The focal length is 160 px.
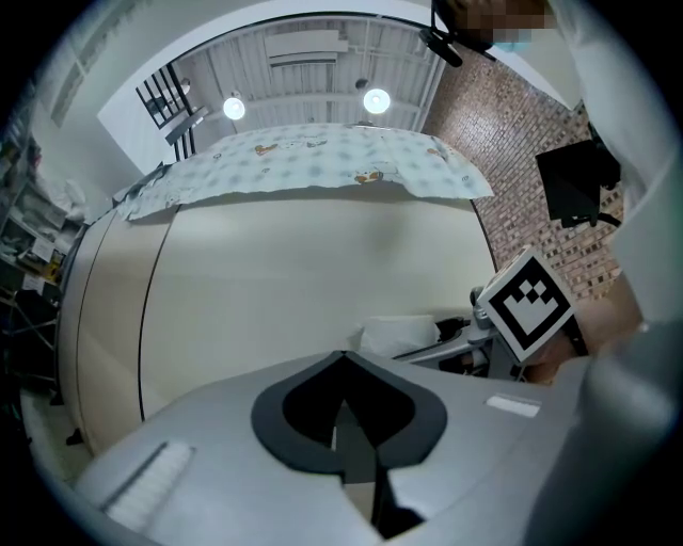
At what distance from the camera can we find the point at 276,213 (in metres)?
0.341

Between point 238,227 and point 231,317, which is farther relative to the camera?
point 238,227

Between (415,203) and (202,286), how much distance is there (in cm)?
52.4

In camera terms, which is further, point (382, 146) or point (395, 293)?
point (382, 146)

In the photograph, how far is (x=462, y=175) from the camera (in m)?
0.374

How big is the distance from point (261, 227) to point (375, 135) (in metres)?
0.482

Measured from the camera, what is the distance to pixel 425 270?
292 millimetres

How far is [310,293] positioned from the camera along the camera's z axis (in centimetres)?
27.7

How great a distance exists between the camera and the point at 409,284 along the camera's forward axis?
0.282 metres

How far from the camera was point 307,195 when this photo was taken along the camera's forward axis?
0.357 m

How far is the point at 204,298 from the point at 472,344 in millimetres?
430

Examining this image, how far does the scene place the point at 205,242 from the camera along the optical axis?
319 mm

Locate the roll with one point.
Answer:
(400,334)

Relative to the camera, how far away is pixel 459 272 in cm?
29.1

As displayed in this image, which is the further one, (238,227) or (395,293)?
(238,227)

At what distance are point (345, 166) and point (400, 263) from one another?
0.283 meters

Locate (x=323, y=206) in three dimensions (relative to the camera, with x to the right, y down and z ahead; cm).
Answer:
(-3.7, -14.6, 34.6)

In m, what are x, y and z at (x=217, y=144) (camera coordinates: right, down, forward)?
(-0.532, -0.548, 0.482)
